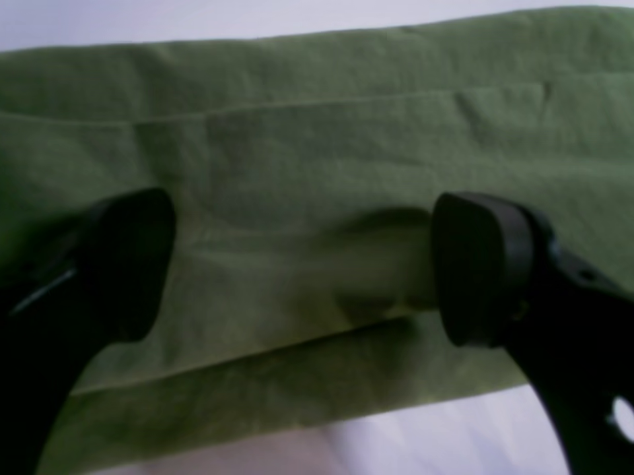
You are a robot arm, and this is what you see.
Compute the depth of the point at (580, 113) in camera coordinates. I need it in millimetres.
126 mm.
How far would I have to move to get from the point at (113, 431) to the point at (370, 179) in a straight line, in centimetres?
10.0 cm.
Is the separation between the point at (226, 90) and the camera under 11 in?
Yes.
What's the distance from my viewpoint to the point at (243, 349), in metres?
0.097 m.
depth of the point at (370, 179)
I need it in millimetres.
111 mm.
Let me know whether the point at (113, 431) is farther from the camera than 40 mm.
Yes.
